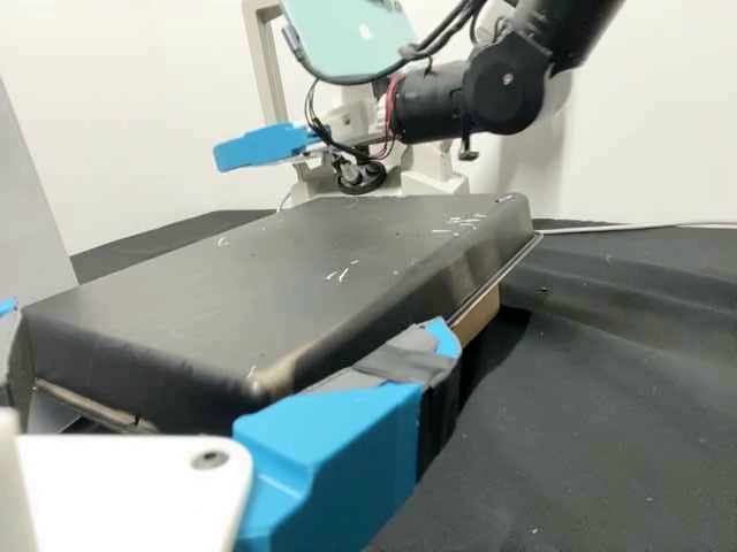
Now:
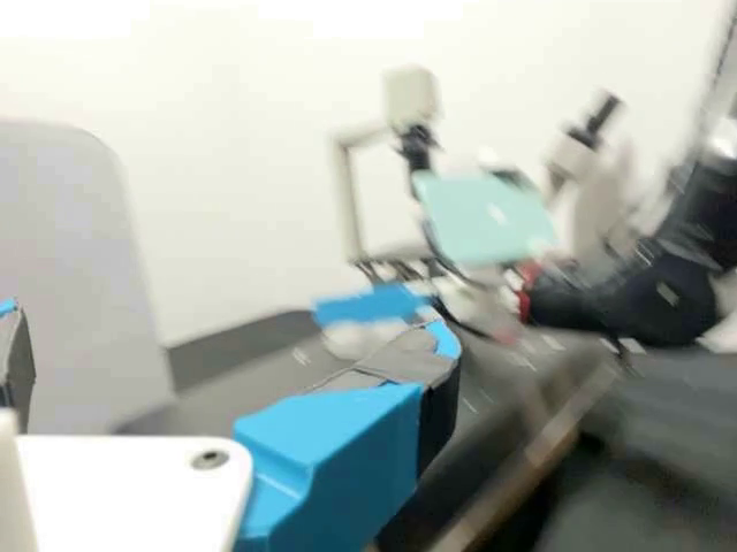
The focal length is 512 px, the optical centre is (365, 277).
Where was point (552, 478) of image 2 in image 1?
[474, 343]
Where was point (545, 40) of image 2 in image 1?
out of view
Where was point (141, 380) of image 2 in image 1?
[41, 270]
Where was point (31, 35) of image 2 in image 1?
out of view
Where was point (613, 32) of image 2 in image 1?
out of view
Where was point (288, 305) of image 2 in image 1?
[212, 205]
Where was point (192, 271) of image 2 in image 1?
[100, 169]
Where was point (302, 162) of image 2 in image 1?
[214, 41]
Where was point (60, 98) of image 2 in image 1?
out of view
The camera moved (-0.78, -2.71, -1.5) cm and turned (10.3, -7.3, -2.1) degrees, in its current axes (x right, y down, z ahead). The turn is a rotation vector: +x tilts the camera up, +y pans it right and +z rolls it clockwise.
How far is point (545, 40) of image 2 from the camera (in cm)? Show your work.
Same point in image 1: out of view, so can't triangulate
Depth ~ 79.6 cm
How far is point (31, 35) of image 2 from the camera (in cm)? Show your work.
Same point in image 1: out of view, so can't triangulate
Depth ~ 96.3 cm
